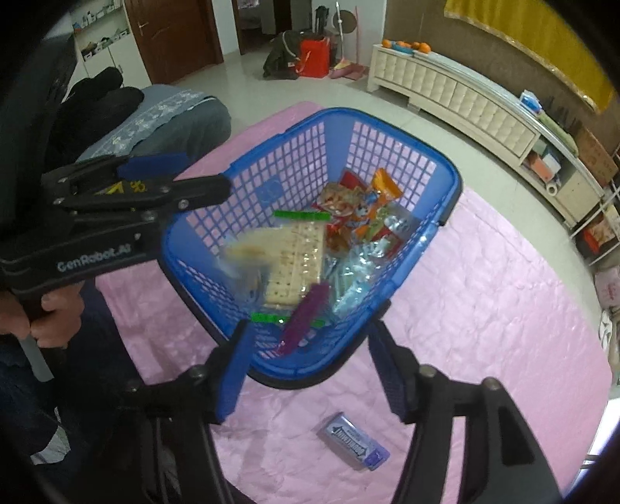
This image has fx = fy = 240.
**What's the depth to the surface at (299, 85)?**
1283 millimetres

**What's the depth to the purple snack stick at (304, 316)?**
210 millimetres

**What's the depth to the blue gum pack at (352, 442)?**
177 millimetres

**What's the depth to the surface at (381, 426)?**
196 millimetres

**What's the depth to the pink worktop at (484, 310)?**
243 millimetres

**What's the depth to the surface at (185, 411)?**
57 millimetres

